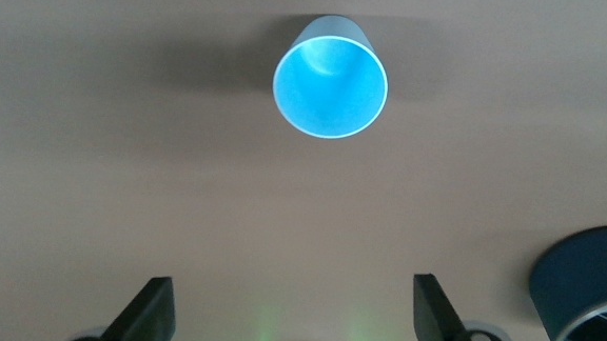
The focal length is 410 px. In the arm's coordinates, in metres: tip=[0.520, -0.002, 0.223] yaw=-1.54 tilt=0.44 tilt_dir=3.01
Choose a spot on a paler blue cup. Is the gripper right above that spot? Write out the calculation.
Paler blue cup: pixel (330, 82)
Going straight down, the gripper lands at: (325, 65)
Error right in the image: about 0.005 m
Error up in the image: about -0.013 m
Image right, in the arm's axes = (cos(yaw), sin(yaw)) = (cos(-1.54), sin(-1.54)) = (0.031, -1.000)
Image up, in the arm's axes = (-sin(yaw), cos(yaw)) = (1.000, 0.031)
Move = error right * image right + error up * image up = 0.005 * (0.031, -1.000) + (-0.013) * (1.000, 0.031) = (-0.013, -0.005) m
Goal = tip + move = (0.520, -0.002) + (-0.013, -0.005) = (0.507, -0.007) m
Distance to move = sqrt((-0.013)^2 + (-0.005)^2) = 0.014 m
Lined up (within 0.02 m)? 0.014 < 0.02, so yes
